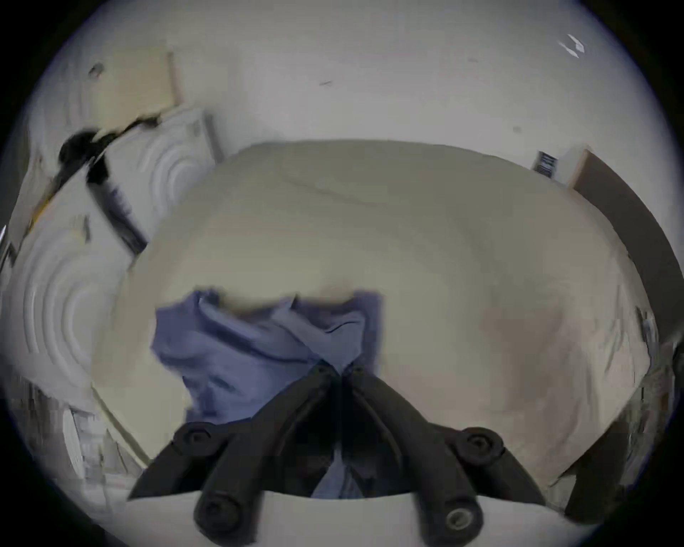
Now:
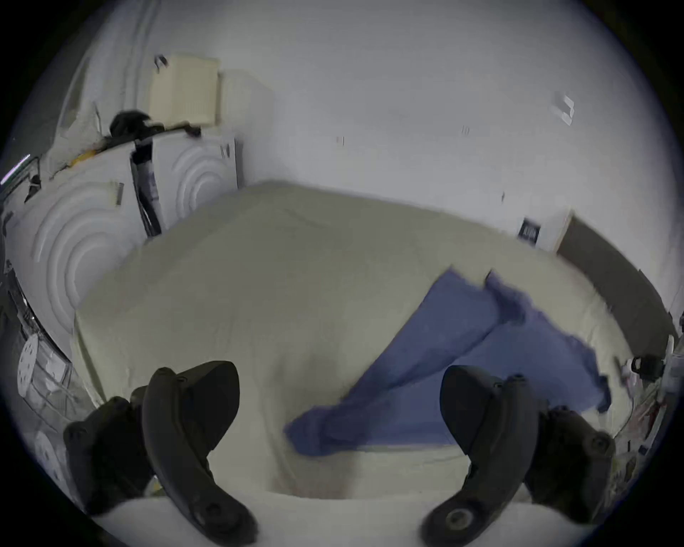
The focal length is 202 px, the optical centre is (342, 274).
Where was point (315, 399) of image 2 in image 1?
hidden
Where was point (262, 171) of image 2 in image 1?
[241, 138]
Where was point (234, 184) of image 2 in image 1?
[212, 160]
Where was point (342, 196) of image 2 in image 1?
[341, 146]
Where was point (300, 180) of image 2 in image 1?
[286, 138]
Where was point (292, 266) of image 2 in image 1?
[312, 258]
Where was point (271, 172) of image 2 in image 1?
[251, 137]
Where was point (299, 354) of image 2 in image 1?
hidden
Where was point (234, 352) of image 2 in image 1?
hidden
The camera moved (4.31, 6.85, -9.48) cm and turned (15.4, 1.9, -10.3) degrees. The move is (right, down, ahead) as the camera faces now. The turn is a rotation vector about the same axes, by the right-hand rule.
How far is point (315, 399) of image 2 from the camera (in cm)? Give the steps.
In image 1: hidden, so can't triangulate
Estimated depth ≈ 21.9 cm
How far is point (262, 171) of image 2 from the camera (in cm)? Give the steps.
In image 1: (241, 138)
Lens distortion: too large to triangulate
Estimated depth ≈ 108.8 cm
